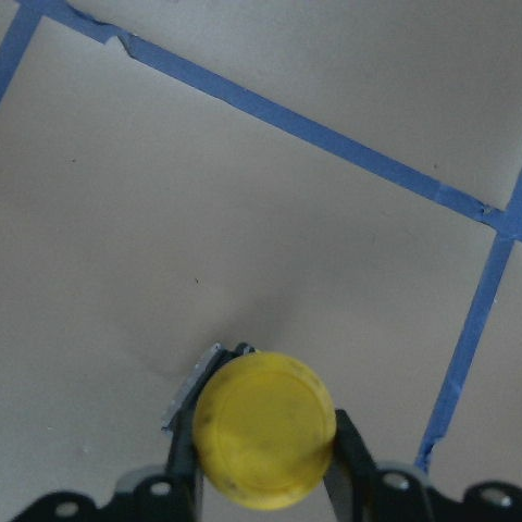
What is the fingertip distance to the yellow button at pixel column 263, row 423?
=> Roughly 0.9 inches.
